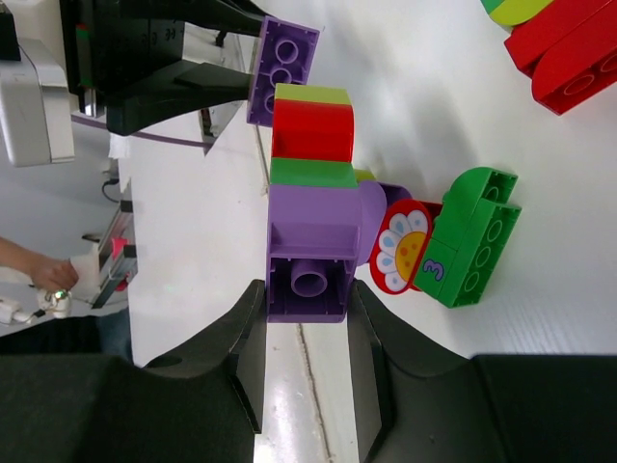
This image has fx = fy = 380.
What depth does the camera see point (25, 126) at? Tell me briefly. Looks like 14.5 cm.
Which is nearest the camera out of point (284, 33) and point (393, 383)? Tell me briefly. Going with point (393, 383).
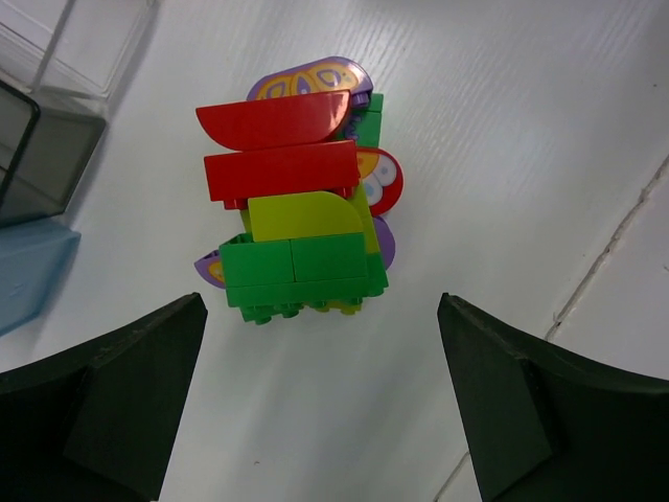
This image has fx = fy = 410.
What depth does the camera see point (335, 388) at? Tell me briefly. Looks like 29.2 cm.
Which is nearest the camera out of point (476, 145) and point (113, 387)? Tell me briefly. Going with point (113, 387).
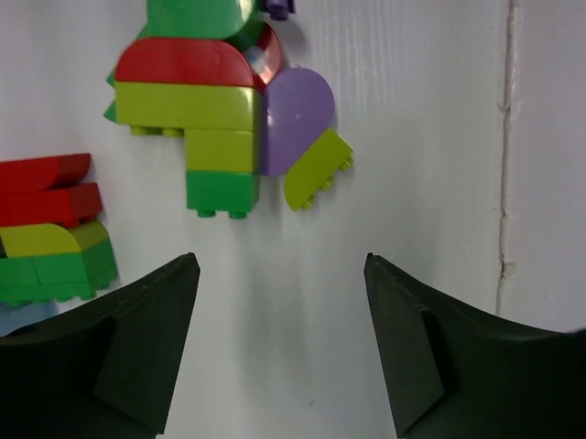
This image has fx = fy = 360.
What depth does the camera see point (555, 228) at? Tell me briefly. Looks like 22.5 cm.
Which is nearest the camera out of point (567, 148) and point (391, 364)? Tell me briefly. Going with point (391, 364).
